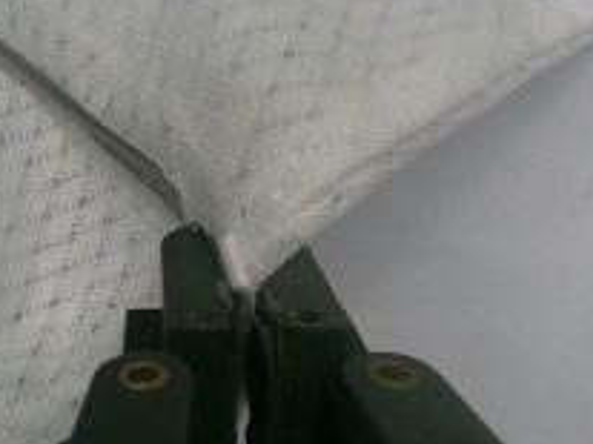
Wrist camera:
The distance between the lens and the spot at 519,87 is 16.2 cm.
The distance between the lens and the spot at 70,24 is 16.0 cm.
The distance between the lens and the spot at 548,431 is 13.1 cm.
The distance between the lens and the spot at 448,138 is 15.7 cm.
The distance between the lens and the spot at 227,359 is 7.6 cm.
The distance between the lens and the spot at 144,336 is 8.3 cm.
